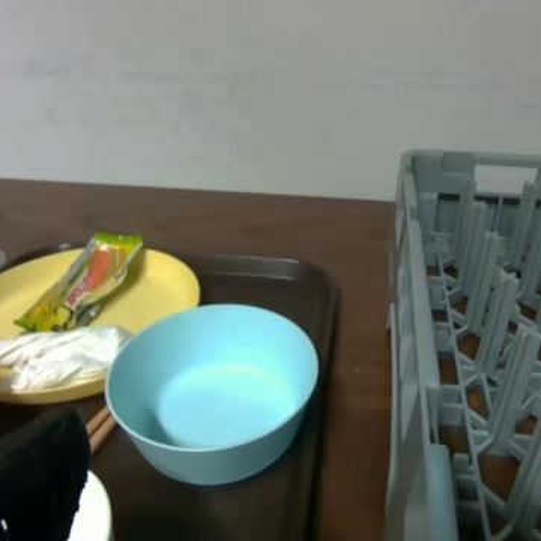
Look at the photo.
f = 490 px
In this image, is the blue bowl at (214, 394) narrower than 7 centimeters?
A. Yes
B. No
B
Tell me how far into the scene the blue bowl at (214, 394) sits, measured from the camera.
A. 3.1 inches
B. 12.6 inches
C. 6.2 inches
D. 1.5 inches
B
